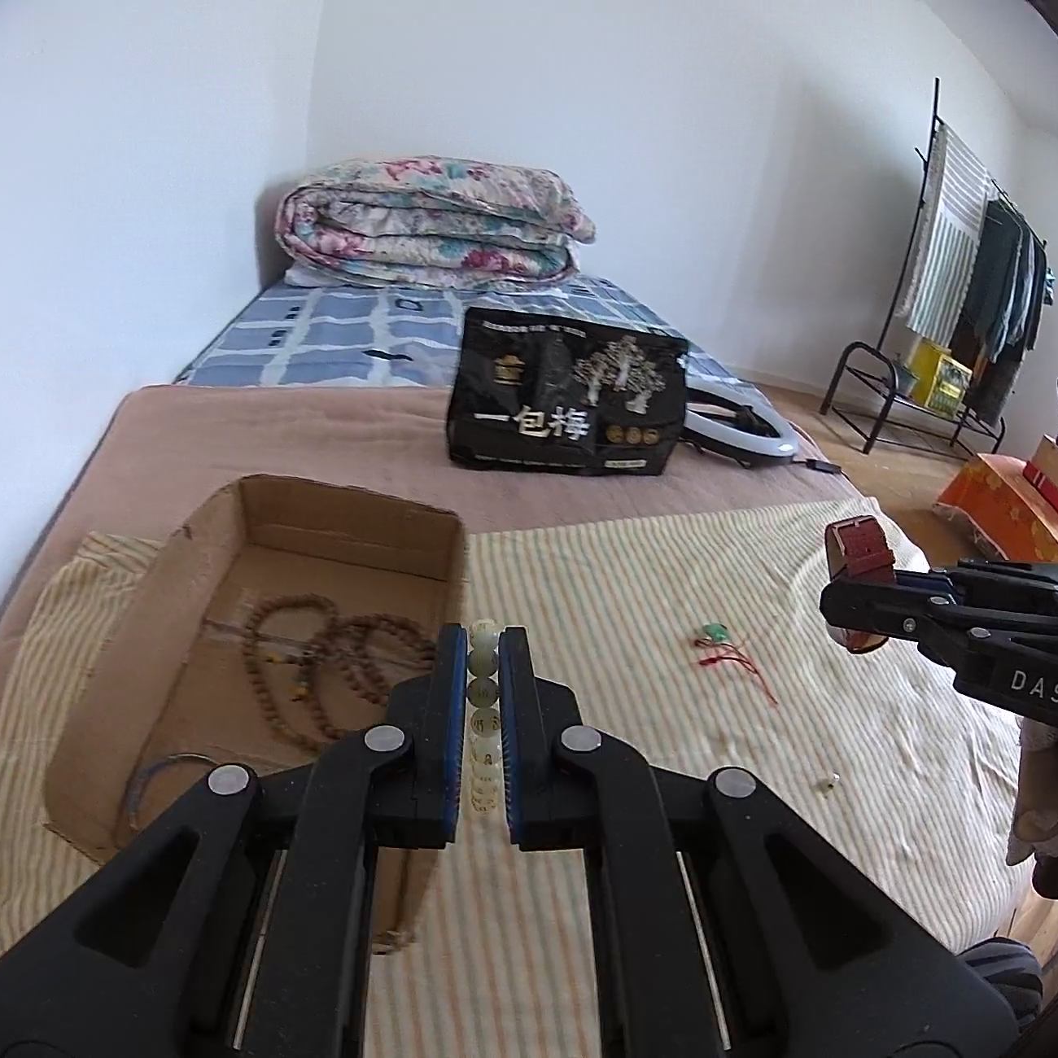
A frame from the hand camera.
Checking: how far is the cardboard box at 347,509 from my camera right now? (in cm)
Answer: The cardboard box at 347,509 sits about 34.6 cm away.
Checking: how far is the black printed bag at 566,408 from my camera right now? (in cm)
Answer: The black printed bag at 566,408 sits about 49.4 cm away.
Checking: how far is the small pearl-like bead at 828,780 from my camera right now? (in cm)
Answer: The small pearl-like bead at 828,780 sits about 25.7 cm away.
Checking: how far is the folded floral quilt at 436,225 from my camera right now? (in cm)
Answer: The folded floral quilt at 436,225 sits about 105.9 cm away.
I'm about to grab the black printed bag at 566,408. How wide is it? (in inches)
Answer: Something like 6.2 in.
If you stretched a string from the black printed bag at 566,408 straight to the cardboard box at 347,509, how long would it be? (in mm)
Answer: Roughly 256 mm in a straight line.
